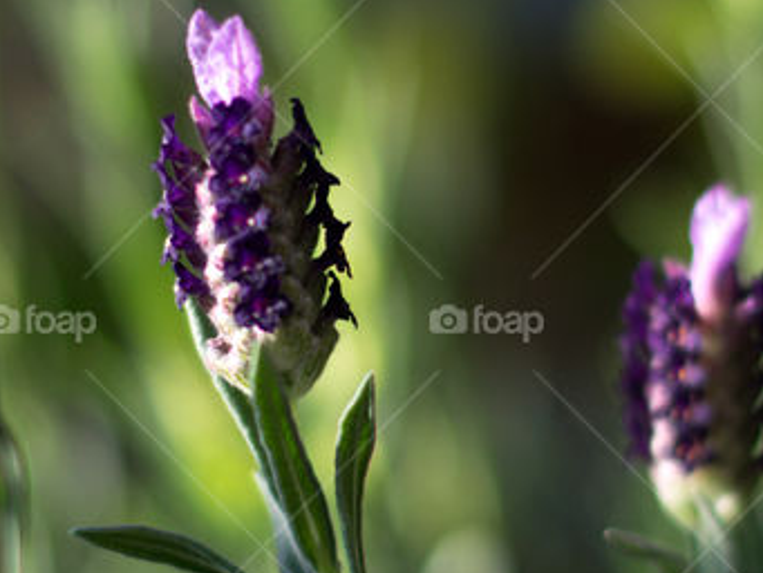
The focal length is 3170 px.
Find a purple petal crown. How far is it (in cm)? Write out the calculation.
Position in the image: (249, 218)
Endpoints: (200, 12), (294, 392)
Span in the image = √((294 − 200)² + (392 − 12)²) = 391 px
Actual span ≈ 3.6 cm
Distance from the camera = focal length × actual span / span in the image = 3170 × 3.6 / 391 = 29.2 cm
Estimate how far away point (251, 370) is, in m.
0.299
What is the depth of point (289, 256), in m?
0.294
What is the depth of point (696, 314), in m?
0.314
